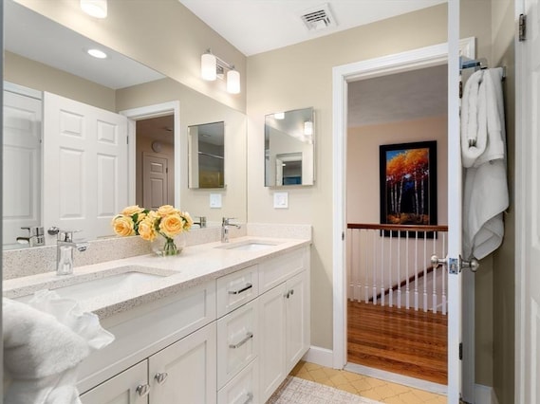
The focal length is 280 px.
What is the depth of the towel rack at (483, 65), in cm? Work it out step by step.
Opposite edges: (459, 62), (506, 72)
Physical span ≈ 25.3 cm
Apparent span = √((506 − 459)² + (72 − 62)²) = 48 px
Depth = focal length × physical span / apparent span = 280 × 25.3 / 48 = 147.6 cm
